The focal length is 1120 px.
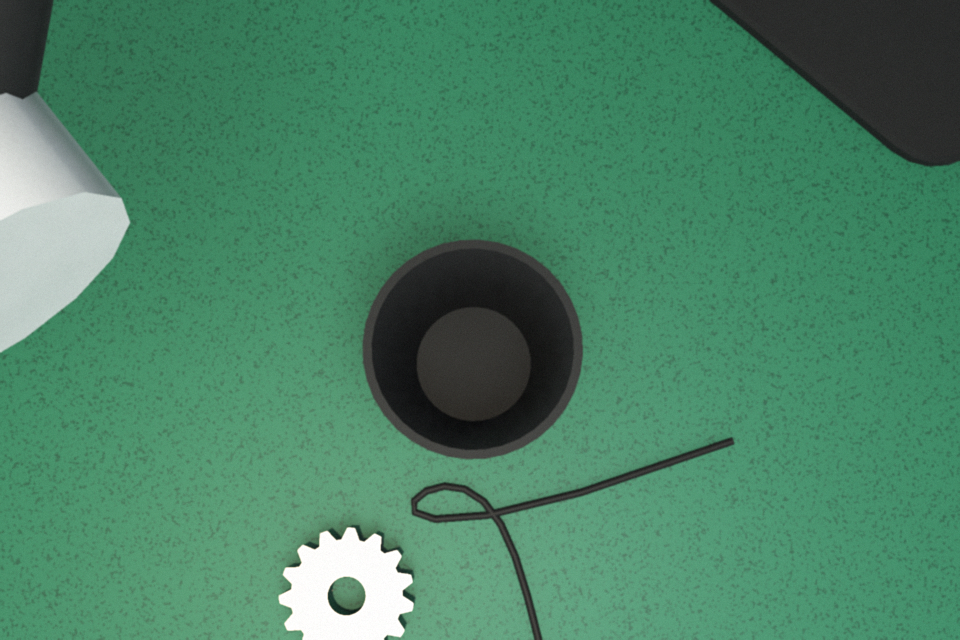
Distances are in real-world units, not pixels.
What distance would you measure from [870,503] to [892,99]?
0.16 meters

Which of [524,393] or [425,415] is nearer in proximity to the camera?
[425,415]

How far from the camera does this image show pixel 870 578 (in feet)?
1.41

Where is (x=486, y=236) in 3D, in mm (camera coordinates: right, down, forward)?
(3, -33, 444)

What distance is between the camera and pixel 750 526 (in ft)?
1.42

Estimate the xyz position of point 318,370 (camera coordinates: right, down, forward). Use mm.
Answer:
(-63, 20, 438)

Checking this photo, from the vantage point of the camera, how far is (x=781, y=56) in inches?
17.59

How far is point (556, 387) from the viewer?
1.236ft

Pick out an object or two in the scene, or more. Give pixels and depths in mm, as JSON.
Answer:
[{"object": "cup", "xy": [472, 349], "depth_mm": 435}]

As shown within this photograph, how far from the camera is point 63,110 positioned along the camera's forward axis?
1.473 ft

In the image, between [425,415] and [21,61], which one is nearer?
[21,61]

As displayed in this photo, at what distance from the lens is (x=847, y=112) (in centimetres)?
44.5

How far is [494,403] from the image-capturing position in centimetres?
43.2

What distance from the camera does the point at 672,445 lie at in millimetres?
435

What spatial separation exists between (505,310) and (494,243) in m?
0.07

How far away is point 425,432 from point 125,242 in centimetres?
15.9

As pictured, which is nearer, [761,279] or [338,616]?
[338,616]

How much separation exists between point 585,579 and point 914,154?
0.21 meters
